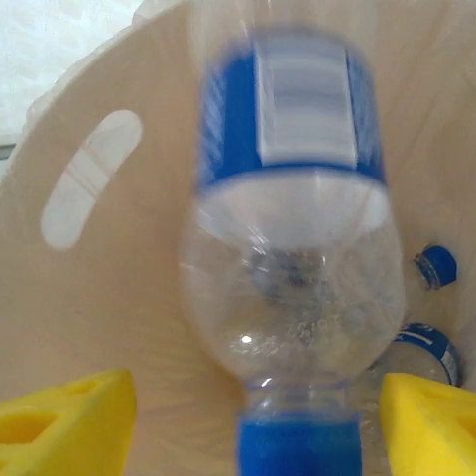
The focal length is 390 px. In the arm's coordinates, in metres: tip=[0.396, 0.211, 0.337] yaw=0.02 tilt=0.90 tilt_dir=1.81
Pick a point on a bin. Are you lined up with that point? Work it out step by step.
Bin: at (49, 328)
Spot straight below the gripper: (266, 394)
Gap right in the picture ≈ -0.123 m
Gap up in the picture ≈ 0.034 m
Picture right, in the arm's axes = (cos(yaw), sin(yaw)) = (cos(0.02), sin(0.02)) = (1.000, 0.020)
Picture up, in the arm's axes = (-sin(yaw), cos(yaw)) = (-0.020, 1.000)
Move = gap right × picture right + gap up × picture up = -0.123 × (1.000, 0.020) + 0.034 × (-0.020, 1.000) = (-0.124, 0.032) m
New position = tip + move = (0.396, 0.211) + (-0.124, 0.032) = (0.272, 0.243) m
Length of the move = √((-0.124)² + 0.032²) = 0.128 m
Lined up (within 0.02 m)? 0.128 ≥ 0.02, so no
